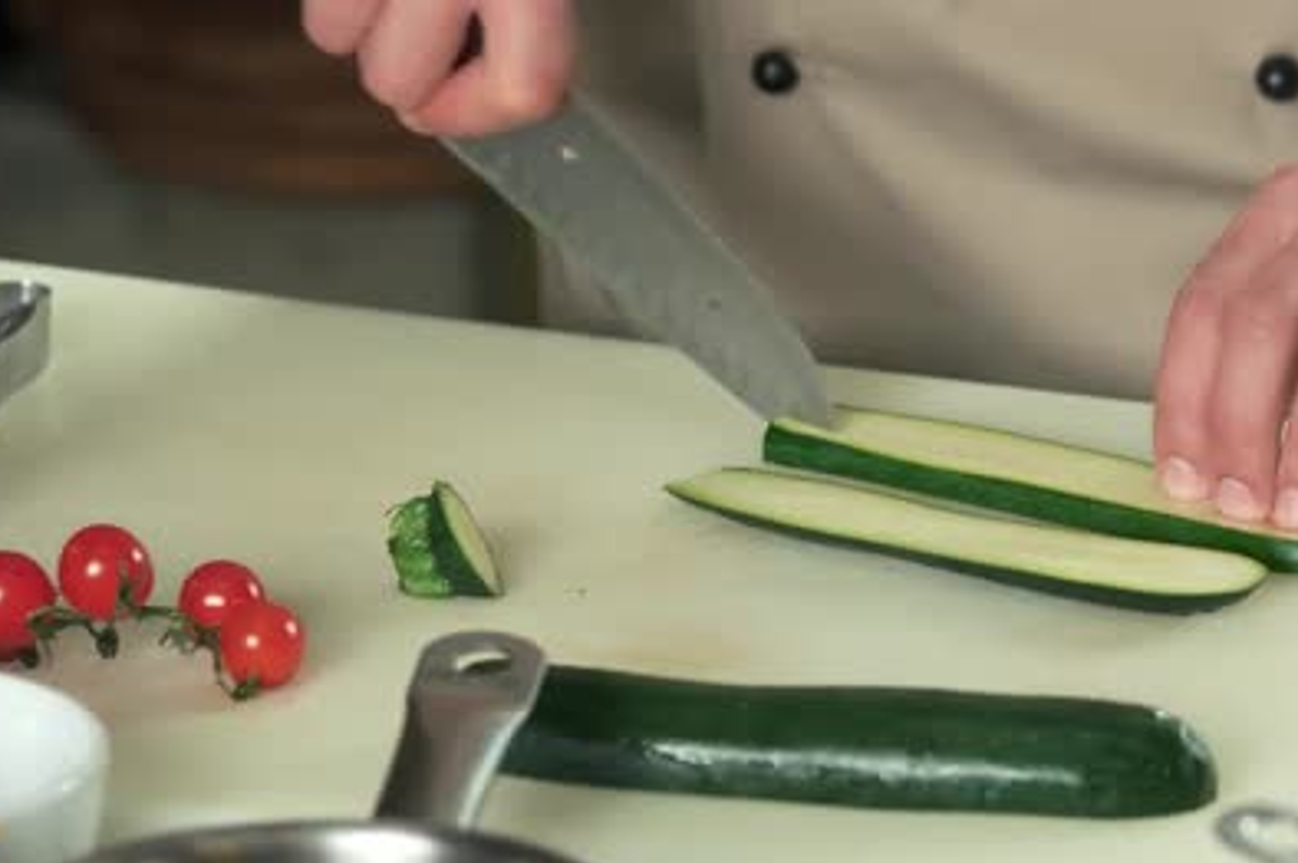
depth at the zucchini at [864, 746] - 1.35 meters
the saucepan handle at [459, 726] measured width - 0.03 meters
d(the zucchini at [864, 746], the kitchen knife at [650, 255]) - 0.26 meters
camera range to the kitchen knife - 1.57 meters
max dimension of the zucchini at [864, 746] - 0.17 meters
